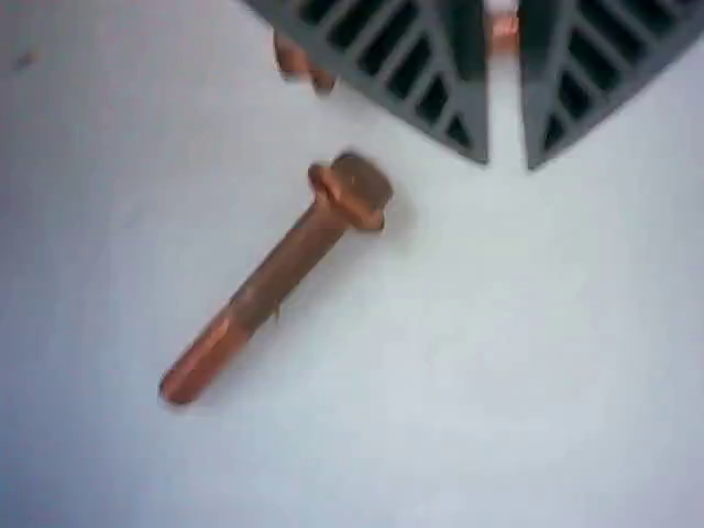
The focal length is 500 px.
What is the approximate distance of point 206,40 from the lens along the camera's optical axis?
250 millimetres

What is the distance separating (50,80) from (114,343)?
0.13m

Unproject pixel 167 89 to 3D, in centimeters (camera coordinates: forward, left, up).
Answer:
(24.6, 9.1, 8.6)

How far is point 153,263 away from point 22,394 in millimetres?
78

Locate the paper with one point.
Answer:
(551, 385)

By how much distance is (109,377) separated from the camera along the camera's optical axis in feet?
0.73

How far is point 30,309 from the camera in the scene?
0.22 metres

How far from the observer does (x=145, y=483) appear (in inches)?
8.47

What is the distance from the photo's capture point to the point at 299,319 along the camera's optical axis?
235 mm

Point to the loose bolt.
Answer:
(275,293)

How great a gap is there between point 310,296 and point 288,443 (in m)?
0.07

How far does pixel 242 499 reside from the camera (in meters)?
0.22

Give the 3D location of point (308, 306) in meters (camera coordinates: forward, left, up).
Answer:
(0.236, 0.020, -0.020)

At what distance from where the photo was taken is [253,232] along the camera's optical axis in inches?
9.43

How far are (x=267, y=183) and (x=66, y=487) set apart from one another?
0.524ft

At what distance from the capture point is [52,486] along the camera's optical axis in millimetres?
210
